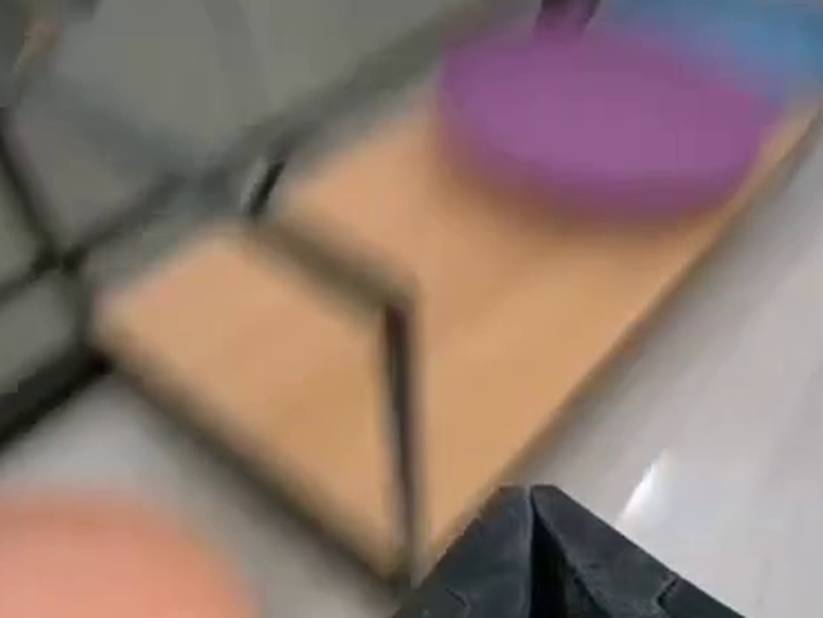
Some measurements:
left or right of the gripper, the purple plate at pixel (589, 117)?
From what I can see, right.
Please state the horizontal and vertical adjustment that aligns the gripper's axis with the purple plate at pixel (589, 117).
Move 0.053 meters right and 0.061 meters up.
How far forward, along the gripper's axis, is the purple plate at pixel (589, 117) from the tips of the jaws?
Roughly 0.317 meters ahead of the tips.
